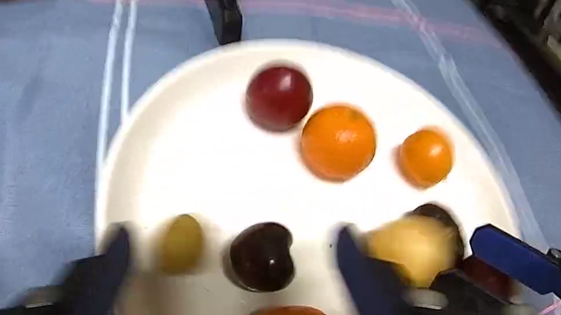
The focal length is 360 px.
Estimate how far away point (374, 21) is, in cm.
33.6
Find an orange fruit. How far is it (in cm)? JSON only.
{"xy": [340, 139], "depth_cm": 19.0}
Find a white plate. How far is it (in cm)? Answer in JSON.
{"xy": [188, 152], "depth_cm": 19.9}
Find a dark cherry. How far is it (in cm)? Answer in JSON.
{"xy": [259, 254], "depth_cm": 14.9}
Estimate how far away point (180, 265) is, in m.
0.15
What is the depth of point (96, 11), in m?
0.28
